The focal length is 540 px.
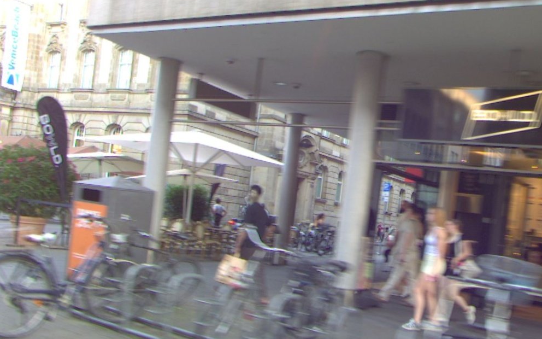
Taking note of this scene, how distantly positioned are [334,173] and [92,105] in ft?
62.5

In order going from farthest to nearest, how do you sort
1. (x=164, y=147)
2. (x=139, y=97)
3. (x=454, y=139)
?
(x=139, y=97) → (x=164, y=147) → (x=454, y=139)

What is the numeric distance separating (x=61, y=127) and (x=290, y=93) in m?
4.91

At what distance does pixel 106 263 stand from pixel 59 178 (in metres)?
7.15

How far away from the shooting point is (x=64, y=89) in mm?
42357

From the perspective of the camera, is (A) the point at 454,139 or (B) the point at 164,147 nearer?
(A) the point at 454,139

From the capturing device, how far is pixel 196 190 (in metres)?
18.5

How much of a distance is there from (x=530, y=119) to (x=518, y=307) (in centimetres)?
389

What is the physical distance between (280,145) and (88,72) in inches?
554

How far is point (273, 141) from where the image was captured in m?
38.7

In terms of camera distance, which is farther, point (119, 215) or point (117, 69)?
point (117, 69)

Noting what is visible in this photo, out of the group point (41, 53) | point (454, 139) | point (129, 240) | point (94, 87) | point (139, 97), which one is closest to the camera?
point (129, 240)

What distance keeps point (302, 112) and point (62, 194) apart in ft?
19.0

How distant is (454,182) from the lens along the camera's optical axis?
11428 millimetres

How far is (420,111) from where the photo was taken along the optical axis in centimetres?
752

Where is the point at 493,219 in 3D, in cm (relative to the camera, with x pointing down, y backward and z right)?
(89, -975, 426)

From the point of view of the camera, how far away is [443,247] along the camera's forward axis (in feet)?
22.6

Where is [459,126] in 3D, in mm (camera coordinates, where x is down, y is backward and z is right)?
(-582, -7132, 2574)

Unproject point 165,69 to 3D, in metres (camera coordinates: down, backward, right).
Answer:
(-1.76, -10.80, -1.88)

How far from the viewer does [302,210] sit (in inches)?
1633

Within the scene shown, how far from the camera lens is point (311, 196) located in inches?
1644

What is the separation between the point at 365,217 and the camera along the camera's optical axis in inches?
315

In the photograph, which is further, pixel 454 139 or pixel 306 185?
pixel 306 185
